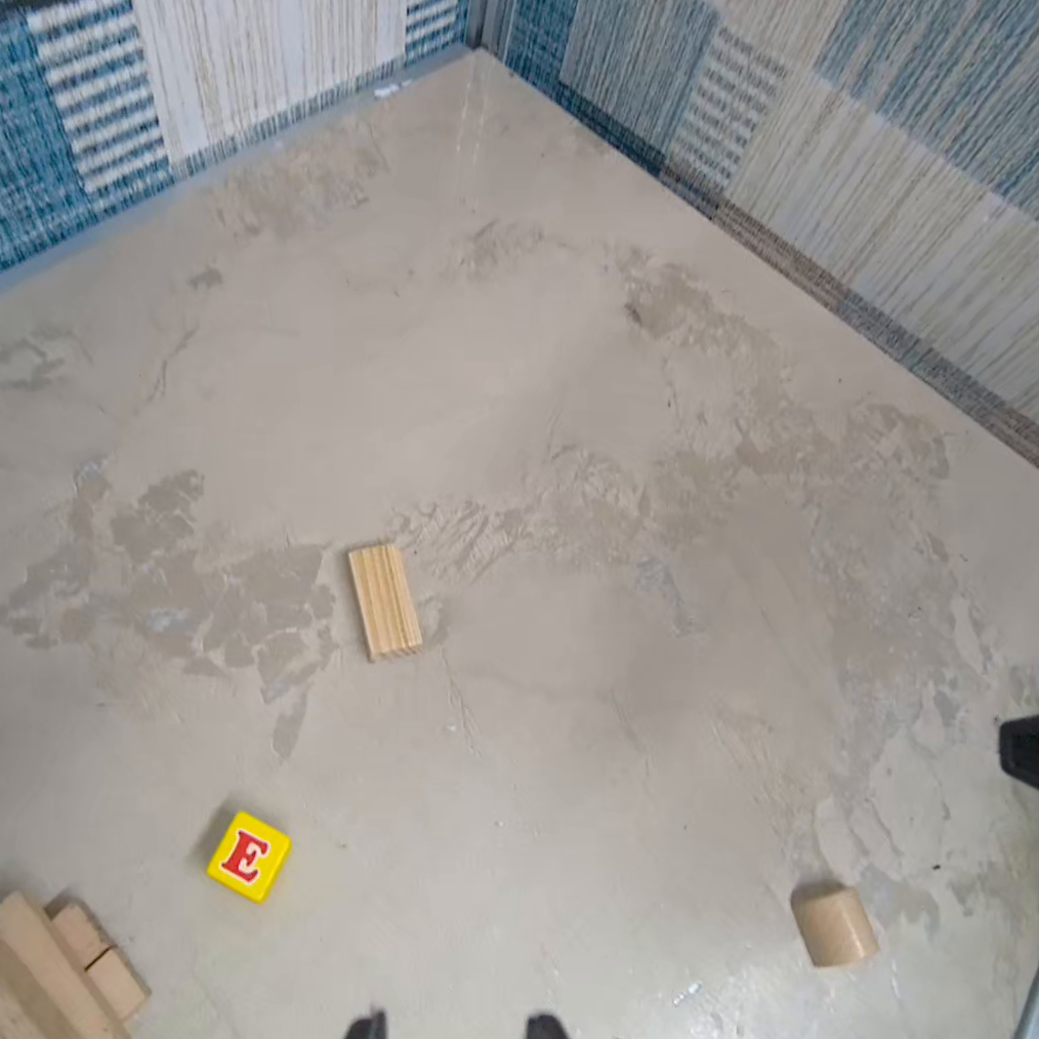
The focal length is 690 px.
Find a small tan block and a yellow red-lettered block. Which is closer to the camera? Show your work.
Small tan block: pixel (390, 621), depth ≈ 38.0 cm
Yellow red-lettered block: pixel (247, 860), depth ≈ 31.5 cm
Depths: 31.5 < 38.0
Closer to the camera: yellow red-lettered block
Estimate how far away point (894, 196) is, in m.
0.541
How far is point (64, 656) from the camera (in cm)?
35.9
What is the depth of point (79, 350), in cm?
43.8
